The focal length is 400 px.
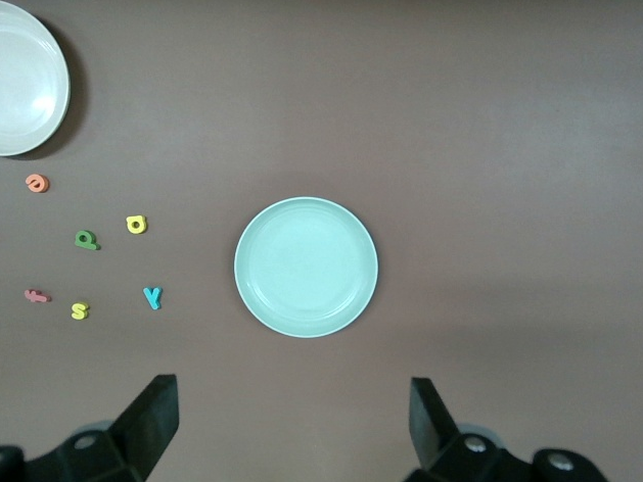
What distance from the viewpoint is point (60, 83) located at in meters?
0.534

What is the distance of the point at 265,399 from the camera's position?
0.603m

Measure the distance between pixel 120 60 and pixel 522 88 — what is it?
21.90 inches

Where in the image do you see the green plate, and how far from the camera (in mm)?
(306,267), 570 mm

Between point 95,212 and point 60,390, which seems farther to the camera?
point 60,390

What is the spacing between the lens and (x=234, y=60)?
0.541m

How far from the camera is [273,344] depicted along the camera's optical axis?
591 mm

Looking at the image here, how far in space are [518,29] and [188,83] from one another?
456 mm

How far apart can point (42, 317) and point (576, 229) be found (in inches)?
31.39

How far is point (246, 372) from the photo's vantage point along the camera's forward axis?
598mm

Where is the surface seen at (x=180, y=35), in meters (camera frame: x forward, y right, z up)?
(0.539, -0.193, 0.282)

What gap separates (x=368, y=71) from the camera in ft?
1.769

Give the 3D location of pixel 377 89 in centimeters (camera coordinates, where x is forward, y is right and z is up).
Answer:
(54.2, 7.7, 20.8)

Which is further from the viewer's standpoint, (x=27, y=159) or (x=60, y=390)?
(x=60, y=390)

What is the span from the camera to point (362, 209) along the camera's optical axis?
1.847ft

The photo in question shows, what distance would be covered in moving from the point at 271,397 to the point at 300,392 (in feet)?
0.147

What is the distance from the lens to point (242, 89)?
0.546 metres
